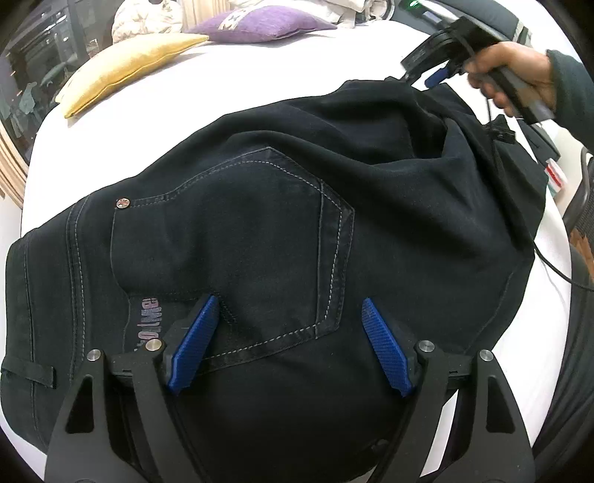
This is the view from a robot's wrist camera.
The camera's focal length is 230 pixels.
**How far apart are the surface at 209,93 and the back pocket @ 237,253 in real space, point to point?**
27.4 cm

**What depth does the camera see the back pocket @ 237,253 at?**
12.0 cm

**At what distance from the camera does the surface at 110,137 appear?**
22.2 cm

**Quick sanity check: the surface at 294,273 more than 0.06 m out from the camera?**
yep

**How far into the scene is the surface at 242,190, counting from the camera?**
12.8 cm

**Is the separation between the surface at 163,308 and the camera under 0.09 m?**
nope

